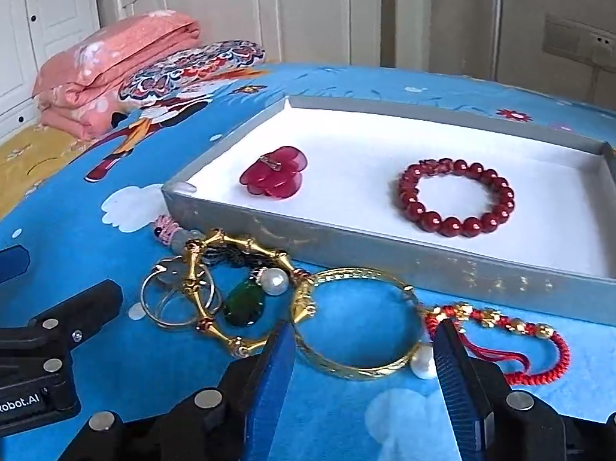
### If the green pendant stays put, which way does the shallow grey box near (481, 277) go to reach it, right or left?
left

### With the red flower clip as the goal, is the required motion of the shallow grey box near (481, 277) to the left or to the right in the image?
left

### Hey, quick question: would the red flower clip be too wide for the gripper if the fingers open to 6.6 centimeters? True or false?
false

